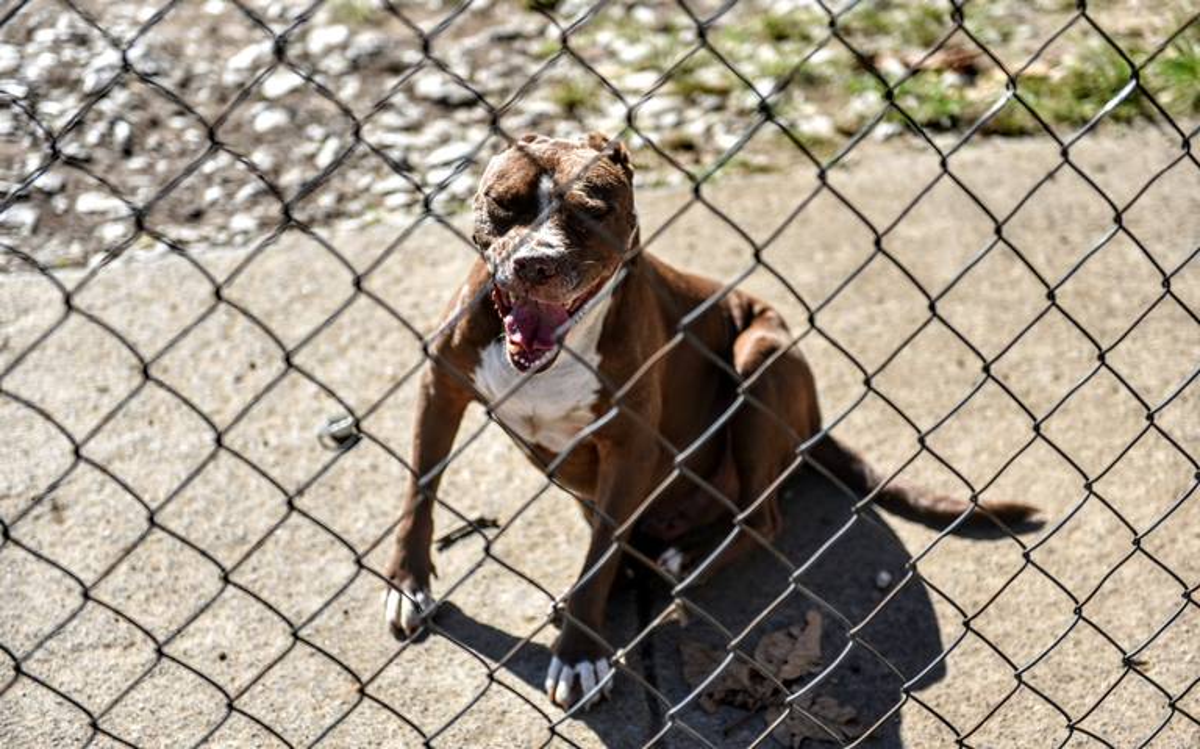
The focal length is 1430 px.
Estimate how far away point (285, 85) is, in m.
5.90
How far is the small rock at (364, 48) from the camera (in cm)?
616.8
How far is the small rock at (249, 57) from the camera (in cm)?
603.7
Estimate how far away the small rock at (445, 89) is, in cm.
595.7
